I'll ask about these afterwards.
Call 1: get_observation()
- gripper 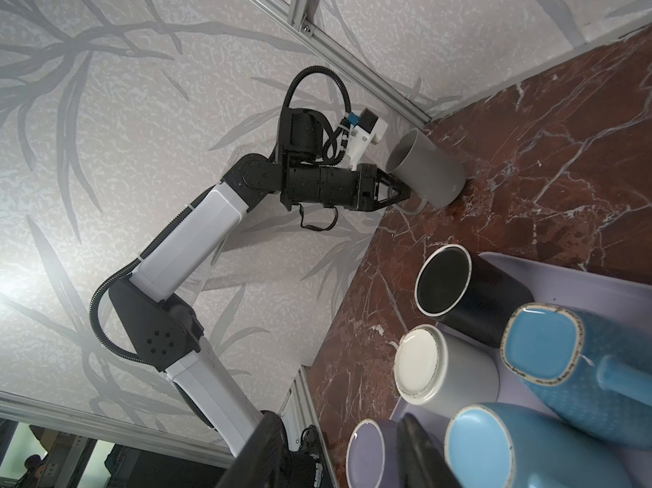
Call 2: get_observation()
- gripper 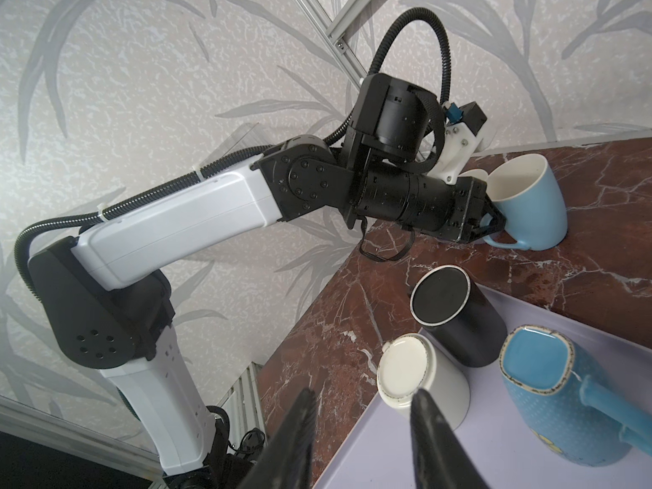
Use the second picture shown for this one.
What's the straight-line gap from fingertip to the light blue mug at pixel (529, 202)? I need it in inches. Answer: 13.1 inches.
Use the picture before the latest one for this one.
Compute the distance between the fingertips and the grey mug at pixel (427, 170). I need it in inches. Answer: 17.4 inches.
